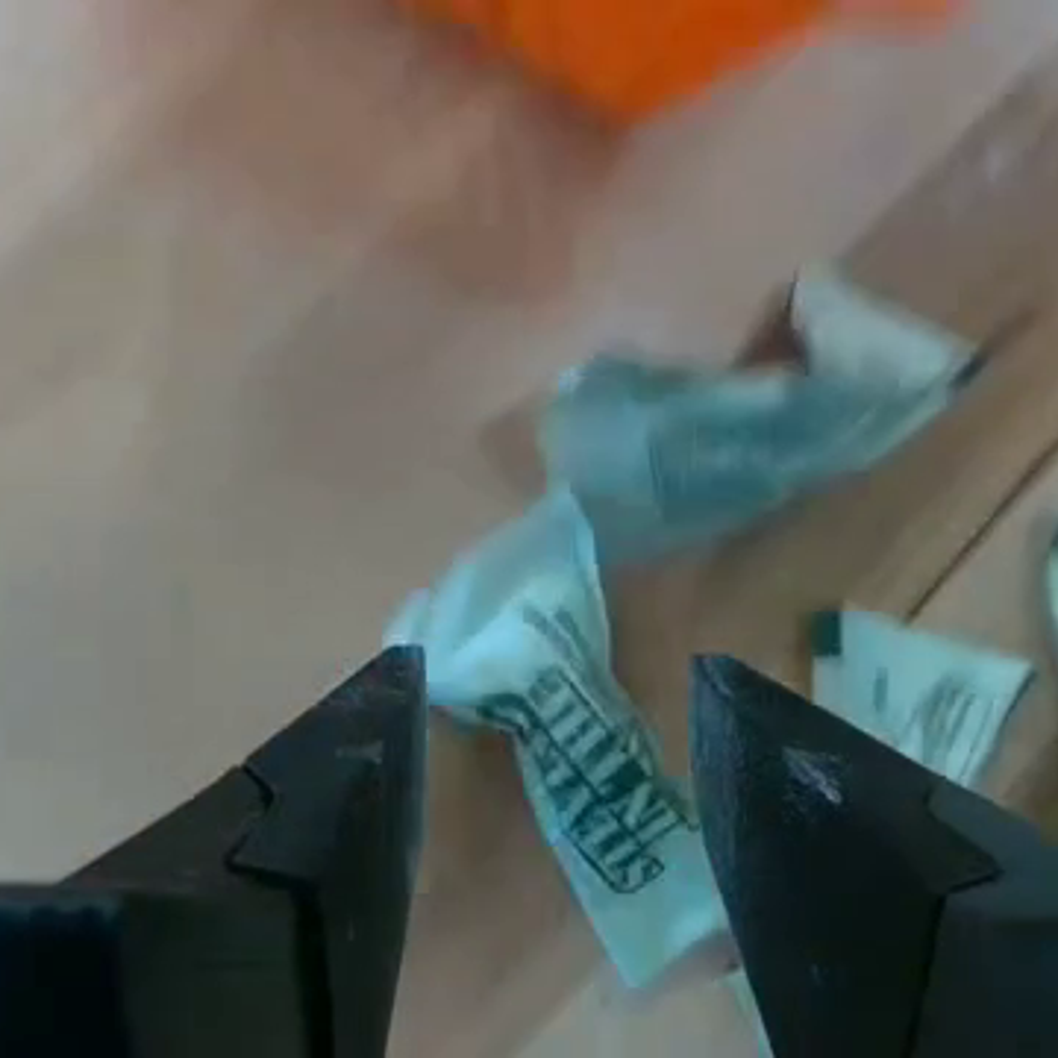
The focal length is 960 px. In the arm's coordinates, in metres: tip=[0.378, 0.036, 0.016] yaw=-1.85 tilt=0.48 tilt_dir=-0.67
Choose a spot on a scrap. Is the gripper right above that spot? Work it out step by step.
Scrap: at (562, 733)
Going straight down, the gripper lands at: (565, 702)
Error right in the picture ≈ -0.001 m
Error up in the picture ≈ -0.003 m
Picture right, in the arm's axes = (cos(yaw), sin(yaw)) = (cos(-1.85), sin(-1.85)) = (-0.276, -0.961)
Picture up, in the arm's axes = (-sin(yaw), cos(yaw)) = (0.961, -0.276)
Move = error right × picture right + error up × picture up = -0.001 × (-0.276, -0.961) + (-0.003) × (0.961, -0.276) = (-0.003, 0.002) m
New position = tip + move = (0.378, 0.036) + (-0.003, 0.002) = (0.375, 0.038) m
Length of the move = √((-0.003)² + 0.002²) = 0.004 m
Lined up (within 0.02 m)? 0.004 < 0.02, so yes
